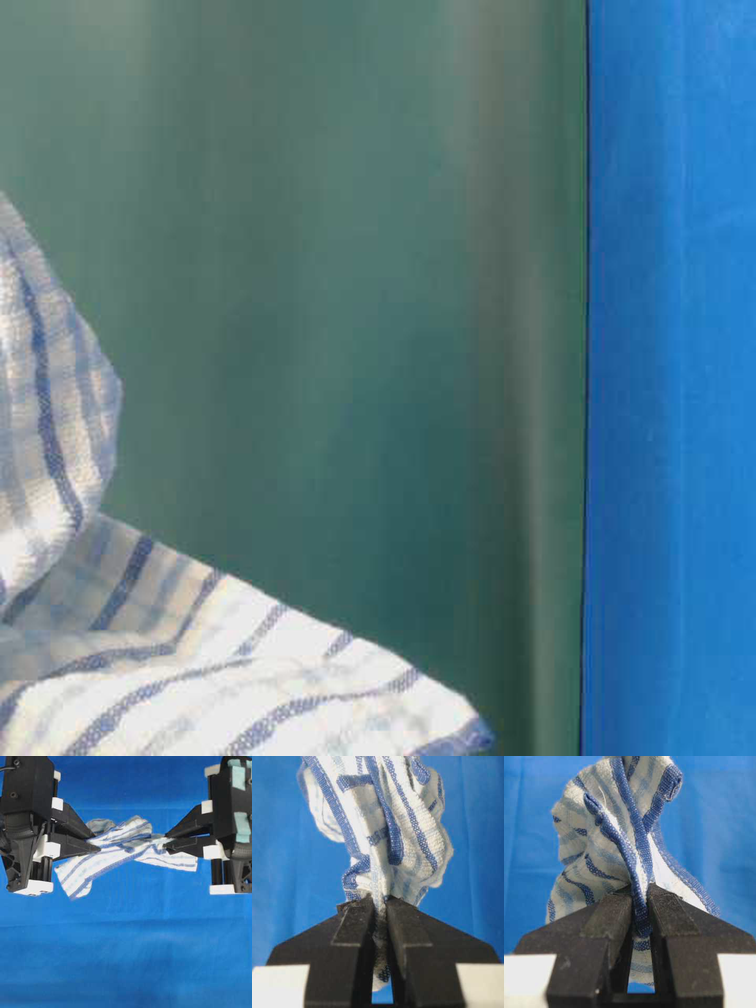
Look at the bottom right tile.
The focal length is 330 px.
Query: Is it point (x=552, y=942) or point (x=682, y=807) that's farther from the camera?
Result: point (x=682, y=807)
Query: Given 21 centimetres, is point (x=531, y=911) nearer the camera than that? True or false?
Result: false
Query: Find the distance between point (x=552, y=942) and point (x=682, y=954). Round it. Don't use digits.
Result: three centimetres
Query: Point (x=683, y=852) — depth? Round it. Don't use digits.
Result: fifty-three centimetres
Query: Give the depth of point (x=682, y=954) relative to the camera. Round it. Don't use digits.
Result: eight centimetres
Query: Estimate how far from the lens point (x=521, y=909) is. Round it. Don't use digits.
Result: fifty centimetres
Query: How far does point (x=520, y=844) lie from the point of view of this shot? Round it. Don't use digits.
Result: fifty-three centimetres
